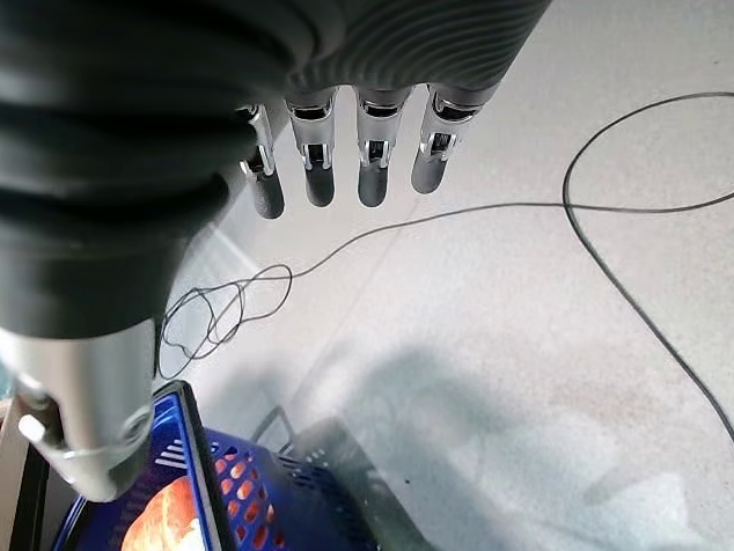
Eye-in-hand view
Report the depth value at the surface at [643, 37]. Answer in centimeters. Close to 73.8cm.
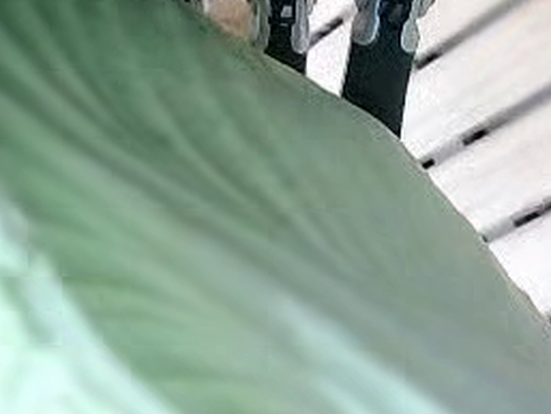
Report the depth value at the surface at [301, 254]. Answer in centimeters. Close to 9.6cm.
